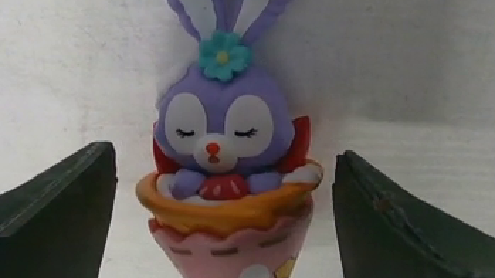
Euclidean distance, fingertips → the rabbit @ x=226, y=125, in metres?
0.011 metres.
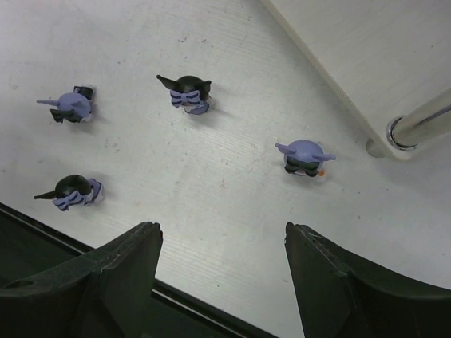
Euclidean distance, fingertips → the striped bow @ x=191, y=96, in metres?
0.182 metres.
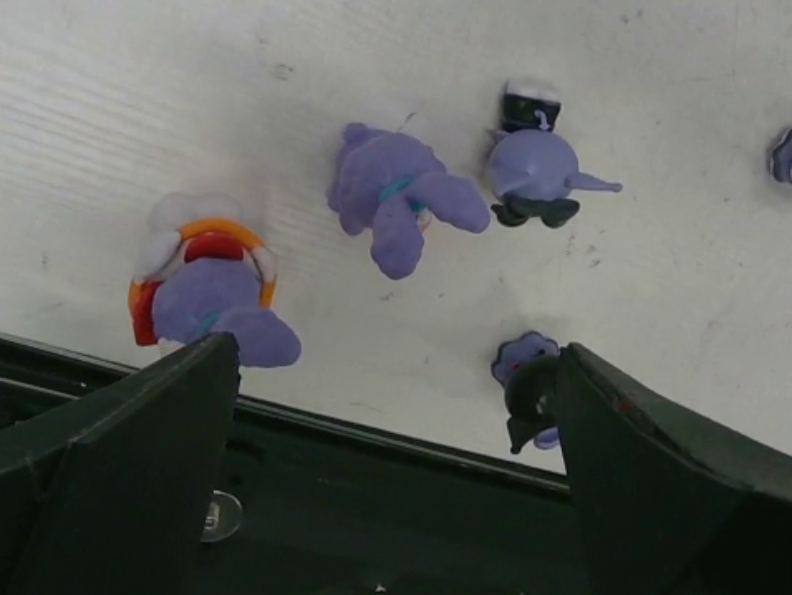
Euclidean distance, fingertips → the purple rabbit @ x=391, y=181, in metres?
0.080 metres.
